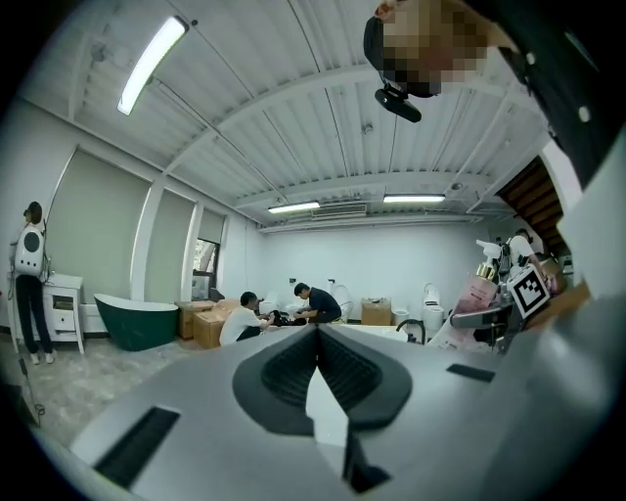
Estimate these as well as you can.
In this picture, how far from the camera is point (x=329, y=320) (metres)? A rough figure will do. Return JSON.
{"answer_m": 2.1}
Give me the depth of point (x=364, y=261). (Unit: metres) A rough figure will do. Return JSON.
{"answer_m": 3.6}
Distance of point (x=446, y=233) from the lens (metres)? A rough figure will do. Return JSON.
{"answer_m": 3.0}
What is the direct line distance between point (x=324, y=241) and point (x=446, y=233) (metres)? A rough figure will do. Return JSON.
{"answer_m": 3.3}
